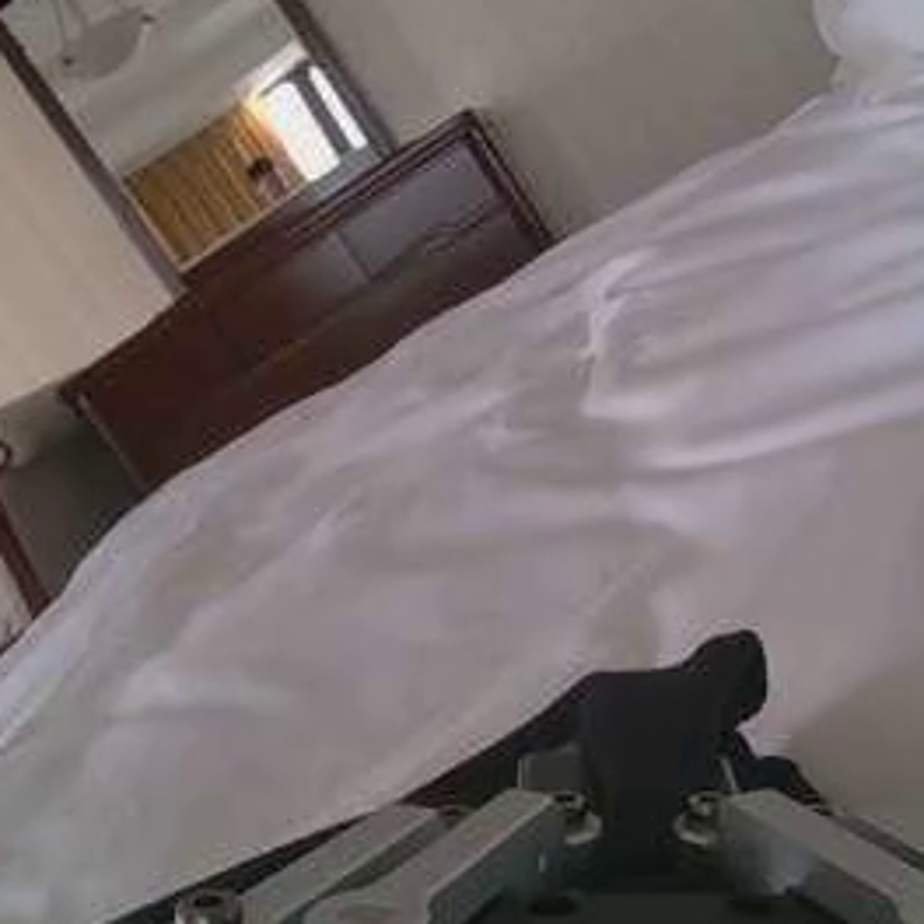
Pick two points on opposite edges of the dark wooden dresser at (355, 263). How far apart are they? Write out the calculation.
Real span ≈ 114.3 cm
Edge pixels: (95, 426), (508, 169)
Span in pixels = √((508 - 95)² + (426 - 169)²) = 486 px
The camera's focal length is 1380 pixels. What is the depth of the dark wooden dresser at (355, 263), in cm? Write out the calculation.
Depth = focal length × real span / span in pixels = 1380 × 114.3 / 486 = 324.6 cm
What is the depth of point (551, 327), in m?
0.968
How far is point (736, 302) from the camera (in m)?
0.662
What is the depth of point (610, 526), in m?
0.525
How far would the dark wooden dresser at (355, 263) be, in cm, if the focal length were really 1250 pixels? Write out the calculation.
Depth = focal length × real span / span in pixels = 1250 × 114.3 / 486 = 294.0 cm
